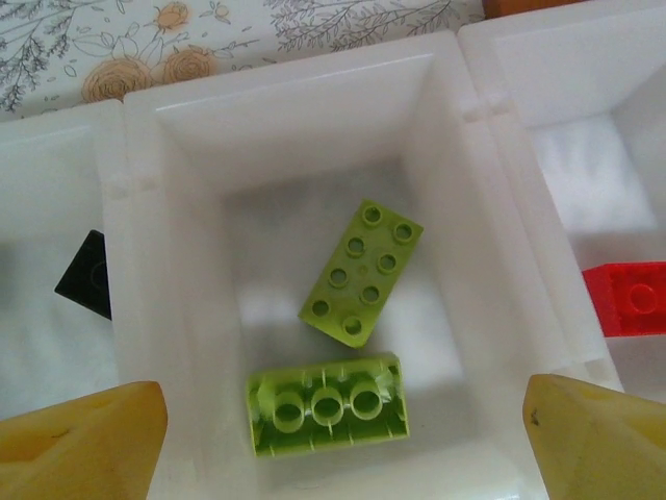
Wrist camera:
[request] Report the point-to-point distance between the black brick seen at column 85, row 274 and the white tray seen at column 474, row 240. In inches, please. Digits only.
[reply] 6.5
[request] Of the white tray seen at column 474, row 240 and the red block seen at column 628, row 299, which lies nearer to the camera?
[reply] white tray
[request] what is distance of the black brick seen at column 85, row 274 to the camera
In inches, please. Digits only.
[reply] 7.1
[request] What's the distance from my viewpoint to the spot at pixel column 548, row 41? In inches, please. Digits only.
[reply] 5.9
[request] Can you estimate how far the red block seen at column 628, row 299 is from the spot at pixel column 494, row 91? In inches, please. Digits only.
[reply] 4.4
